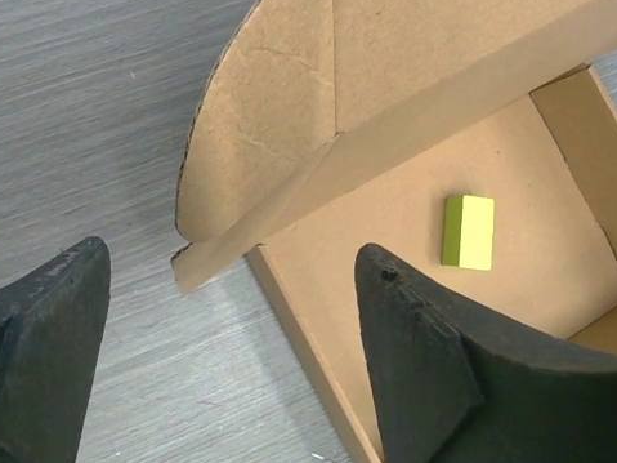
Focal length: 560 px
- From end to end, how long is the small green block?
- About 50 millimetres, I think.
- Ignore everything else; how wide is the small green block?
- It measures about 32 millimetres.
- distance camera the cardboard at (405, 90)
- The depth is 138 millimetres.
